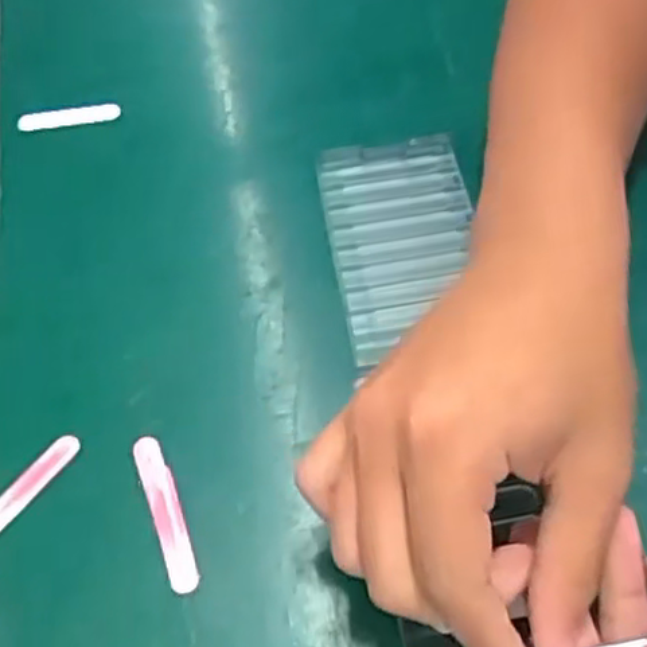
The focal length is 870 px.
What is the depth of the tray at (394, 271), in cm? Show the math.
Endpoints: (327, 150), (371, 371)
Real size ≈ 10.6 cm
Size in the image = √((371 − 327)² + (371 − 150)²) = 225 px
Depth = focal length × real size / size in the image = 870 × 10.6 / 225 = 41.0 cm
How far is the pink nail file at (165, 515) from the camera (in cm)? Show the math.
Endpoints: (144, 437), (190, 593)
Real size ≈ 6.4 cm
Size in the image = √((190 − 144)² + (593 − 437)²) = 163 px
Depth = focal length × real size / size in the image = 870 × 6.4 / 163 = 34.2 cm
